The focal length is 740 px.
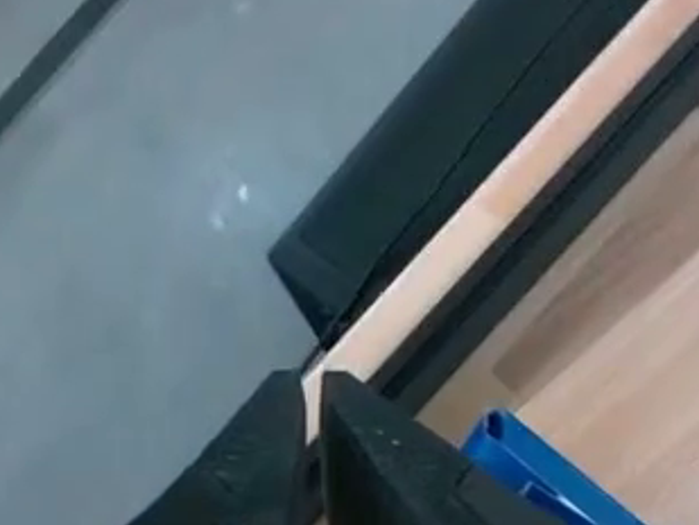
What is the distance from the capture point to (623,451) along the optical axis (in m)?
0.232

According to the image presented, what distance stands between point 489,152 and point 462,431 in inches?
15.26

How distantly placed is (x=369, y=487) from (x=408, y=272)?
0.225 metres

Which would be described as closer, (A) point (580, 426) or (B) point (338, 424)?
(B) point (338, 424)

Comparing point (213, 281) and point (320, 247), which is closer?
point (320, 247)

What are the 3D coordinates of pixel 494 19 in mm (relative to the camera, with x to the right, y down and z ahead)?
(125, -215, 675)

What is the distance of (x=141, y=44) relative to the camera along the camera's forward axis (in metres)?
1.364

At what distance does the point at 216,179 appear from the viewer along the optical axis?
4.077ft

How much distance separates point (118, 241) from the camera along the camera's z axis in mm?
1244

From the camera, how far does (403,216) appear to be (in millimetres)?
634

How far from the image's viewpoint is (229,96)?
50.85 inches

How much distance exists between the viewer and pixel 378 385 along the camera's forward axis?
277mm

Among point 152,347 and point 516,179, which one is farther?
point 152,347

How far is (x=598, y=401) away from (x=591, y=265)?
0.069m

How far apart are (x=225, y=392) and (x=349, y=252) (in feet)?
1.873

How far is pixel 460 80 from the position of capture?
2.173ft

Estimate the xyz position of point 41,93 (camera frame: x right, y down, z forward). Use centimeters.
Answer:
(-60.5, -33.3, 137.5)
